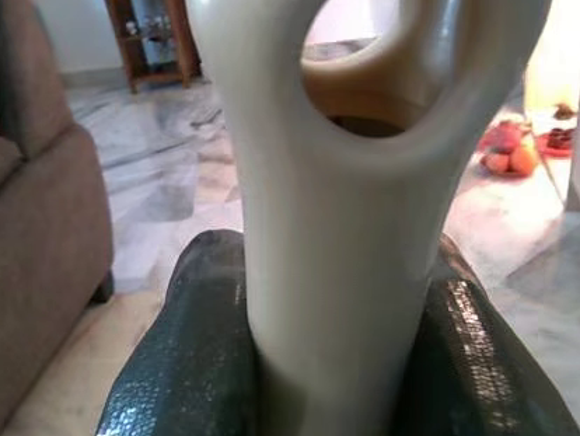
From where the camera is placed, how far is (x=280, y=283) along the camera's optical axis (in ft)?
0.199

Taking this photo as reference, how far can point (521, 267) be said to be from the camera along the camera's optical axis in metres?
1.328

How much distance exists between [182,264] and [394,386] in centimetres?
3.9

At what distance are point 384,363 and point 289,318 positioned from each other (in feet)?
0.045

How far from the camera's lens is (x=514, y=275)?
1.308 metres

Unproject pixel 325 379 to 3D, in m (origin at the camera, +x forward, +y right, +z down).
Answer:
(0.066, 0.004, 0.019)

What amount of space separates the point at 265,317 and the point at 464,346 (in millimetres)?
25

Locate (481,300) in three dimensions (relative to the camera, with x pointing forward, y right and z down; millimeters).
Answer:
(79, 26, 11)

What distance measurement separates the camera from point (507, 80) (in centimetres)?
7.8

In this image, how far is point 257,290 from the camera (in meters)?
0.064

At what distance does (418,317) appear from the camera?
0.221 feet

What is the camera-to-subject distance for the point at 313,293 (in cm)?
6.0

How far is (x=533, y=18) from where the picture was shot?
7.7 centimetres

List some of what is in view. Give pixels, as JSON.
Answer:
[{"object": "dustpan handle", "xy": [339, 237]}]
